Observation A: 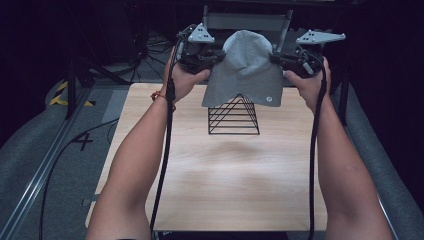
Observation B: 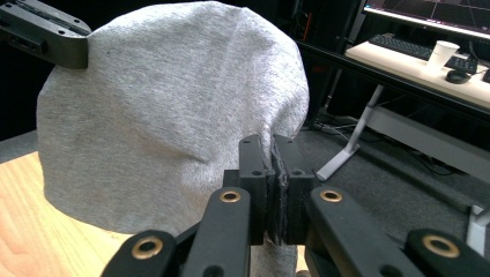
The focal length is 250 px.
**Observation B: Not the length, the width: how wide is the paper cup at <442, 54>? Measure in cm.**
6.8 centimetres.

